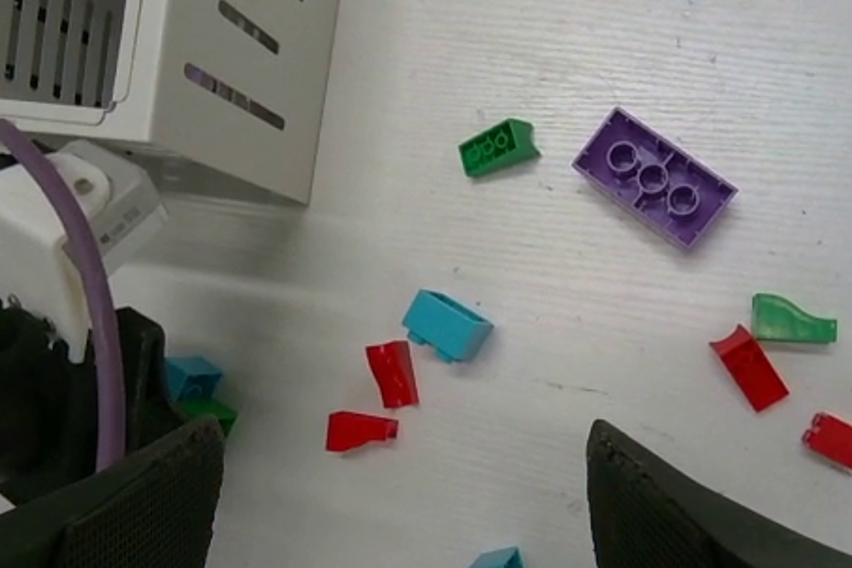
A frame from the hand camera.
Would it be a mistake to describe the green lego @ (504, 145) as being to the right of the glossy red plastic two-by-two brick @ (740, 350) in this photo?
yes
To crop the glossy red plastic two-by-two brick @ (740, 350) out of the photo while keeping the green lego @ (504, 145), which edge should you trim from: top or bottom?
bottom
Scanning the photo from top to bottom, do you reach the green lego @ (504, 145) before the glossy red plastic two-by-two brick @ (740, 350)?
yes
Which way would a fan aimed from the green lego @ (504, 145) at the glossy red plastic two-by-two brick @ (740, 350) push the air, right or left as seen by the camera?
right
